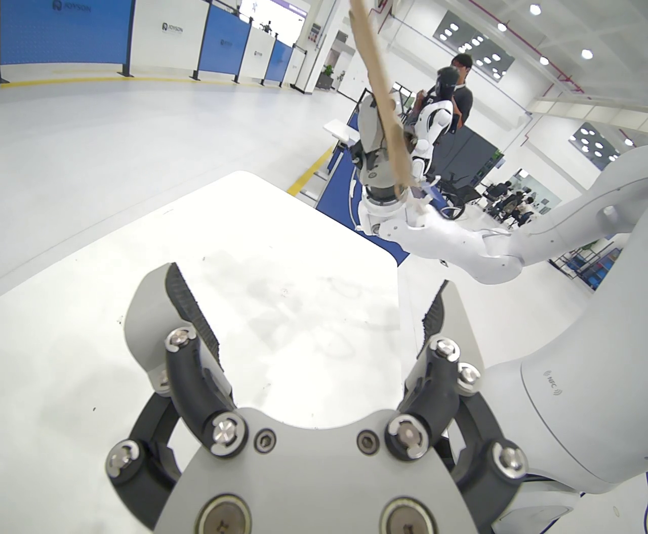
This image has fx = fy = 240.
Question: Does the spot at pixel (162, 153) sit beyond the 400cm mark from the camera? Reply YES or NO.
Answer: NO.

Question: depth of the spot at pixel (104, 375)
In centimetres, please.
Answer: 26.9cm.

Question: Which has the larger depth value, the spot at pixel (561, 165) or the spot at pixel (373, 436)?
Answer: The spot at pixel (561, 165).

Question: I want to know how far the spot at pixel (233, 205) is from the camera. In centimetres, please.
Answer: 62.2cm.

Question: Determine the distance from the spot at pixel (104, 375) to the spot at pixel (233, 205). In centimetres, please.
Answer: 46.1cm.

